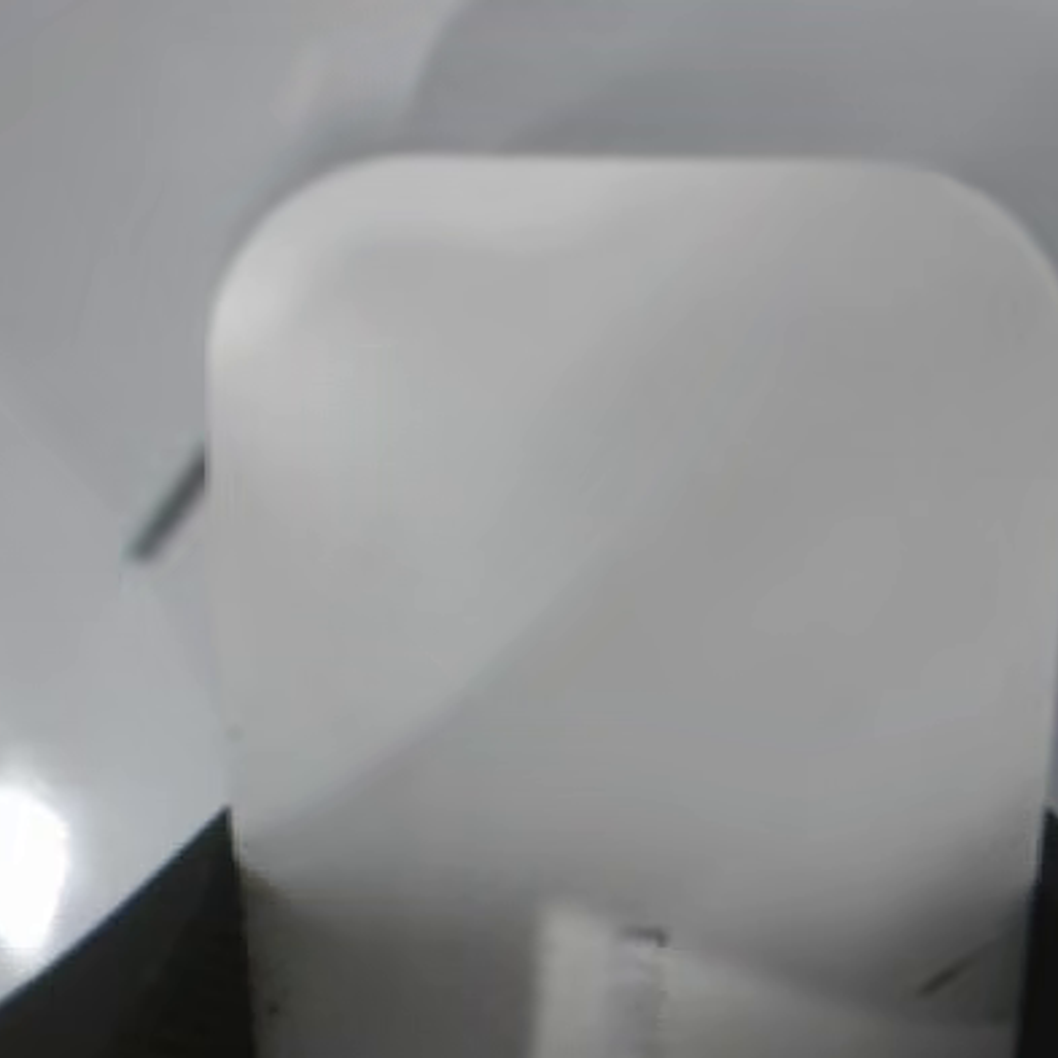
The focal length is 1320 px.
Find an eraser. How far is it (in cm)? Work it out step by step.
Pixel: (636, 566)
Edge pixels: (230, 724), (1051, 724)
Size in pixels = 1051 - 230 = 821 px
Real size: about 5.9 cm
Depth = focal length * real size / size in pixels = 1320 * 5.9 / 821 = 9.5 cm
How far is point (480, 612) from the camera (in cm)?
9.3
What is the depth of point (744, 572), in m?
0.092
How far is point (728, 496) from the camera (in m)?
0.091
